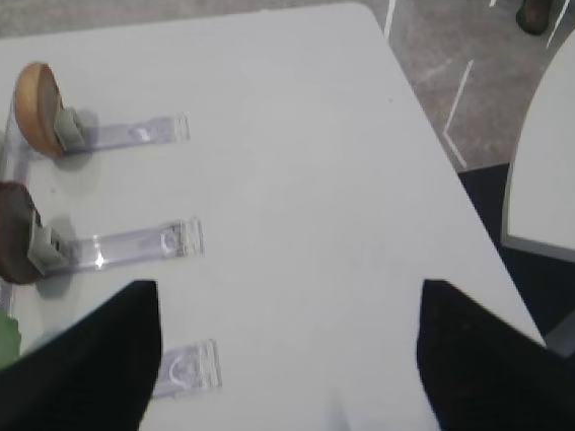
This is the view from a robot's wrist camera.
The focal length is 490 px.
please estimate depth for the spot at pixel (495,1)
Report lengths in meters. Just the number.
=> 2.06
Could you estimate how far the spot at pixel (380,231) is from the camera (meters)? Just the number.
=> 0.47
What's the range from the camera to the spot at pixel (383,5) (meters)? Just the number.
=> 2.01
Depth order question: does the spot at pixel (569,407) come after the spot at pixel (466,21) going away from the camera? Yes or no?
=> no
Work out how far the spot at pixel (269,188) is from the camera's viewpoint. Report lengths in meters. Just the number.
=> 0.51
